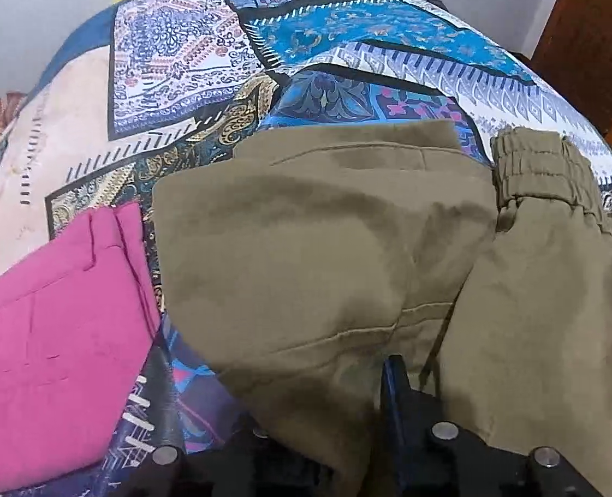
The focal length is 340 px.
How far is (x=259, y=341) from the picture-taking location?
83 mm

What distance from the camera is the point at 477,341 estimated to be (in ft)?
0.329

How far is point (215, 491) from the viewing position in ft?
0.182

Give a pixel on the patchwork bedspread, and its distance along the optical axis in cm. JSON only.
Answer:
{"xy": [204, 57], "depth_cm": 31.8}

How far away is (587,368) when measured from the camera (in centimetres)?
8.2

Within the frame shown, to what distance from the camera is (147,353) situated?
136 millimetres

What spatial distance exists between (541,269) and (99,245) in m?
0.235

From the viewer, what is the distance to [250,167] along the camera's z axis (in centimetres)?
10.5

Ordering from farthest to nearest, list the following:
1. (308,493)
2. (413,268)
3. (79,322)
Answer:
(79,322) > (413,268) > (308,493)

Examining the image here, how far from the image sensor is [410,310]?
109 millimetres

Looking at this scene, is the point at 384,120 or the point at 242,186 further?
the point at 384,120

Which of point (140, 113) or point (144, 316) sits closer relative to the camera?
point (144, 316)

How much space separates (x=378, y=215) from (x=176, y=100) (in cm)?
28.0

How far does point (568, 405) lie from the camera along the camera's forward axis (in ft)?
0.252

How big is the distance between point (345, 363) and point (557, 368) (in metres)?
0.075

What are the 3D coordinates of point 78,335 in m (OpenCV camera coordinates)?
(-0.123, 0.041, 0.144)

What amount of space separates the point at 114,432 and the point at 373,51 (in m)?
0.256

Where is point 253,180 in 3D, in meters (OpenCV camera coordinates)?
(-0.017, -0.021, 0.103)
